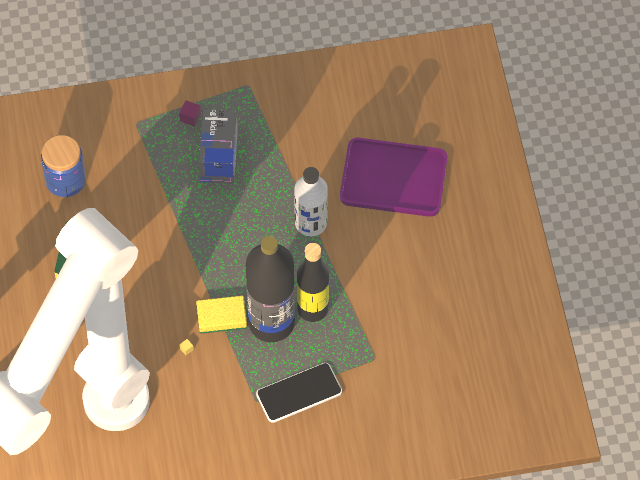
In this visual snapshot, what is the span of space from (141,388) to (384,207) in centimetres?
62.9

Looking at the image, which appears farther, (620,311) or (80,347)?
(620,311)

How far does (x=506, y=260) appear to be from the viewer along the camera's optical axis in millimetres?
4927

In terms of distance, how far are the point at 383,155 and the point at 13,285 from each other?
766mm

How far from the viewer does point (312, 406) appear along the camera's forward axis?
4772 millimetres

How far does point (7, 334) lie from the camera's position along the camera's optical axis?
484.8 cm

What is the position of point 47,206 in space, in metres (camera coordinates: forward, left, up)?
(4.981, 0.529, 0.065)

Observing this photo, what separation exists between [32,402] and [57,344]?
108 mm

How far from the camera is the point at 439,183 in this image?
5.005m

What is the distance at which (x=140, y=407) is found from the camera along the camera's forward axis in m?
4.738

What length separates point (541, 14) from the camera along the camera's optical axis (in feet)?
20.400

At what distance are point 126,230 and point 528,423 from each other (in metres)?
0.864

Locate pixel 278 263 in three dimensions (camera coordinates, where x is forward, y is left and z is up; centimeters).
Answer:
(461.6, 7.5, -4.2)

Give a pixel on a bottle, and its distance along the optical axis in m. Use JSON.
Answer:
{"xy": [270, 291], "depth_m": 4.657}

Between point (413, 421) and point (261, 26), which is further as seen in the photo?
point (261, 26)

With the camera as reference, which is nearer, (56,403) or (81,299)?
(81,299)

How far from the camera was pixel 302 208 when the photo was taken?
486.2cm

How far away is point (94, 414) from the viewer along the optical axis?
4731mm
